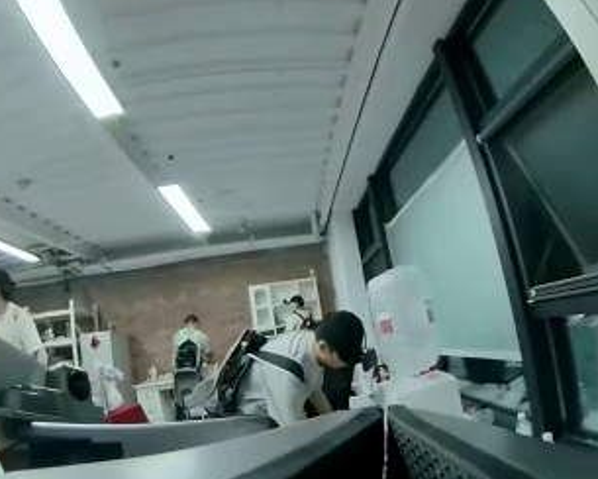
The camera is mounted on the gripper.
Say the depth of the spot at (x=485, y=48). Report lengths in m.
1.230

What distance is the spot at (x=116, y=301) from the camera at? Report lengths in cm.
442.0

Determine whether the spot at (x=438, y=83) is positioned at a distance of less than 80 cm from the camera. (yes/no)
No

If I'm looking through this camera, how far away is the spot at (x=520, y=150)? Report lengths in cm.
105.0

